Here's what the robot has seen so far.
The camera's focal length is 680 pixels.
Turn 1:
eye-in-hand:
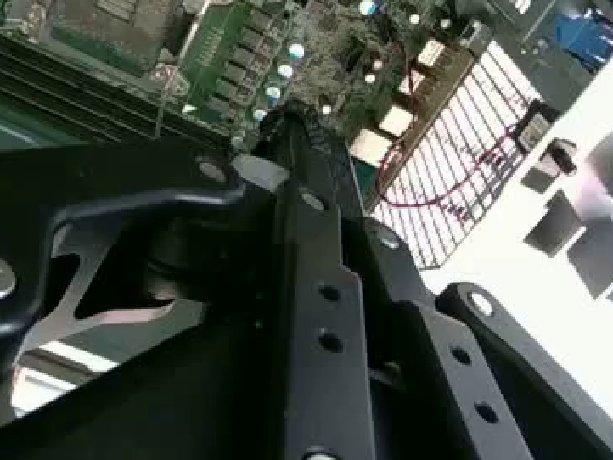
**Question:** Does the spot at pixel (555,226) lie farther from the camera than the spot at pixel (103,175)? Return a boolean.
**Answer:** True

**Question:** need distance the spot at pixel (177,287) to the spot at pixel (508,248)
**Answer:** ~153 millimeters

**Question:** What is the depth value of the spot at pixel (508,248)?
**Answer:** ~236 millimeters

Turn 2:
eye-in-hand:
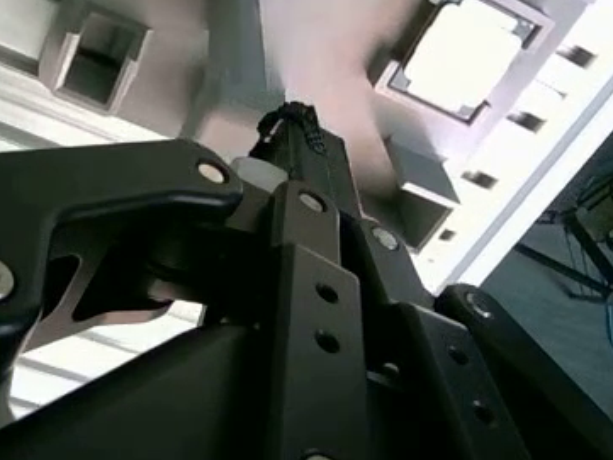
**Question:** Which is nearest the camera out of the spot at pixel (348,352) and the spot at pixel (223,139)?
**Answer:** The spot at pixel (348,352)

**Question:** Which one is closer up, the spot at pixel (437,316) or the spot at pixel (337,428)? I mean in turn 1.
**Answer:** The spot at pixel (337,428)

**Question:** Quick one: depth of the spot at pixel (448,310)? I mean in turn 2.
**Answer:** ~124 millimeters

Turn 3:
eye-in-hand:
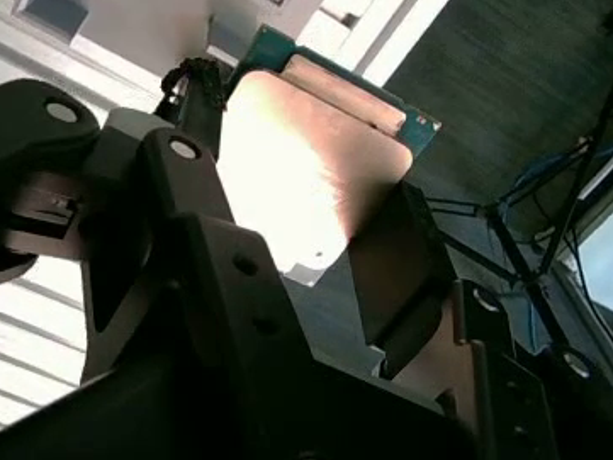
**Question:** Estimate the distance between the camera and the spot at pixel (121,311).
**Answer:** ~100 millimeters

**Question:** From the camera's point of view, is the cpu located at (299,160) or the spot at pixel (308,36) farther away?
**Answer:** The spot at pixel (308,36)

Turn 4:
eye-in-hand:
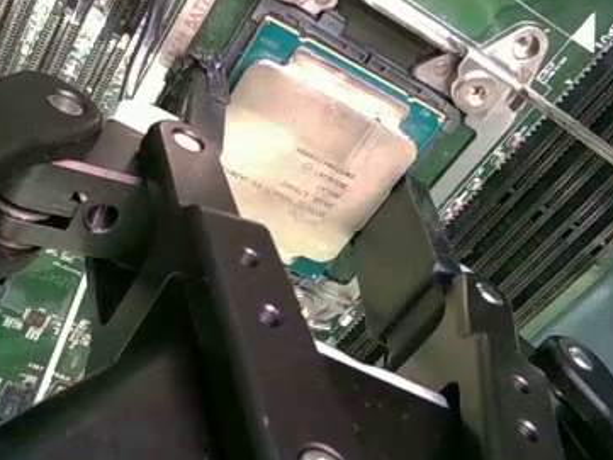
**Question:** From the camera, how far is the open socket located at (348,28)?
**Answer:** ~139 millimeters

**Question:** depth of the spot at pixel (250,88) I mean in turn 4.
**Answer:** ~138 millimeters

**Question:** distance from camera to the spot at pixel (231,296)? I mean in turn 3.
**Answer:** ~83 millimeters

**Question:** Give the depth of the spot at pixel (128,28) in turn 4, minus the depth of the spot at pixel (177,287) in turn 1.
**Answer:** 22 millimeters

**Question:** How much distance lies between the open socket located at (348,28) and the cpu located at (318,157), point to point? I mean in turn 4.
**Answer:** ~29 millimeters

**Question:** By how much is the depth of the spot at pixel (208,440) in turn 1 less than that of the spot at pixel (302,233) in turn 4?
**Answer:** 89 millimeters

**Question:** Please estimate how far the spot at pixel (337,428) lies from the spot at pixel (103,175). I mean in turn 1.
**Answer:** ~52 millimeters

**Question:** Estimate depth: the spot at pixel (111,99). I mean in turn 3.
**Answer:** ~399 millimeters

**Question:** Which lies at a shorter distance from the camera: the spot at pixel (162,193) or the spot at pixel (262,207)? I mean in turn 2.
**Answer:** The spot at pixel (162,193)

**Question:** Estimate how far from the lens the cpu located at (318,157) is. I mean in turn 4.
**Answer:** ~150 millimeters

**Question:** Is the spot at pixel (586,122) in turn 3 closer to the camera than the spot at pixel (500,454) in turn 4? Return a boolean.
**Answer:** False

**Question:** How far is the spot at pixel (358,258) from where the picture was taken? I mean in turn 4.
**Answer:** ~160 millimeters

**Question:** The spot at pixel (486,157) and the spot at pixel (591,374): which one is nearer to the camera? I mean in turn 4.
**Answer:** The spot at pixel (591,374)

